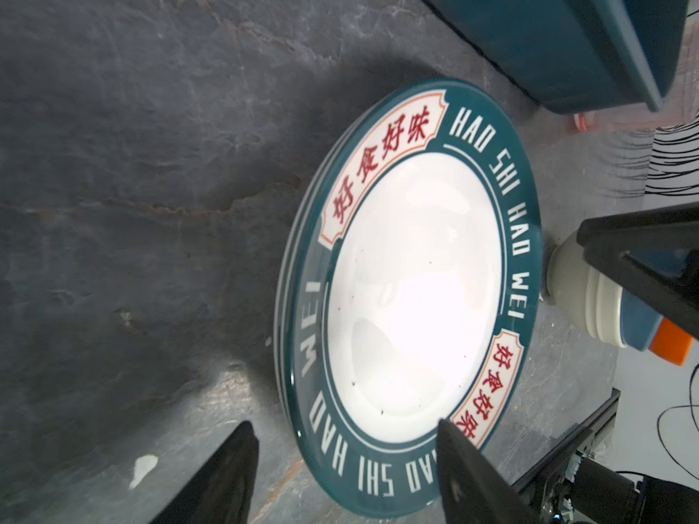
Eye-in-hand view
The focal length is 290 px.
[request] For this image, determine the depth of the pink tumbler located at (589, 122).
A: 42.4 cm B: 29.6 cm
[reply] B
[request] How far away does the point at (67, 154) sit from the point where this was shot?
A: 15.2 cm B: 8.1 cm C: 53.2 cm D: 28.5 cm
[reply] B
[request] The point at (540, 418) is further than the point at (316, 460) by how much?
A: 32.7 cm B: 22.8 cm
[reply] B
[request] Between the point at (36, 198) and the point at (219, 217), which is further from where the shot was taken?
A: the point at (219, 217) B: the point at (36, 198)
[reply] A
[request] What depth would a depth sensor at the camera report for the point at (511, 194)?
A: 4.9 cm B: 19.0 cm C: 9.7 cm
[reply] B
[request] distance camera the point at (450, 276)
A: 17.6 cm B: 8.9 cm C: 70.1 cm D: 35.2 cm
[reply] A
[request] What is the Euclidean distance between the point at (450, 276) and the pink tumbler located at (589, 122)?
A: 13.3 cm B: 25.5 cm C: 6.9 cm
[reply] B
